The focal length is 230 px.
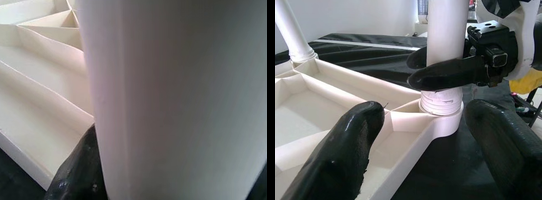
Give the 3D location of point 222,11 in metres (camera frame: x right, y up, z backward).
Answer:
(0.016, 0.016, -0.039)

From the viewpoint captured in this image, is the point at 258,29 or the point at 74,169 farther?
the point at 74,169

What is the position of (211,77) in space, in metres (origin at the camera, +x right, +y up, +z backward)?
(0.016, 0.005, -0.045)

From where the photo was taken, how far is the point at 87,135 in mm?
74

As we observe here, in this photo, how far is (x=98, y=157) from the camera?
0.064 meters

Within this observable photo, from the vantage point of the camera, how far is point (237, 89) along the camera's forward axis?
46 mm

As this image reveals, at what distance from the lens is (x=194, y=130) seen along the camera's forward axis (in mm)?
51

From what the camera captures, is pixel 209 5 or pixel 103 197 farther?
pixel 103 197

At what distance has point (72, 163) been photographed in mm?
64

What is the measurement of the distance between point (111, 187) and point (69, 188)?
1.1 cm

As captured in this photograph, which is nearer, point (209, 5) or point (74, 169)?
point (209, 5)

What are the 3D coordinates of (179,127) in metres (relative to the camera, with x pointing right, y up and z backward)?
(0.011, -0.006, -0.051)

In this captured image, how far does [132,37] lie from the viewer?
44 mm

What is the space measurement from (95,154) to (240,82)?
1.68 inches

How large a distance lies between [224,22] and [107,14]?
0.87 inches

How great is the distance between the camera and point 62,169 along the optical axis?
2.55 inches

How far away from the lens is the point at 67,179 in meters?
0.060

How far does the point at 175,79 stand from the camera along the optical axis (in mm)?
46

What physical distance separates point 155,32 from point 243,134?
0.031 metres
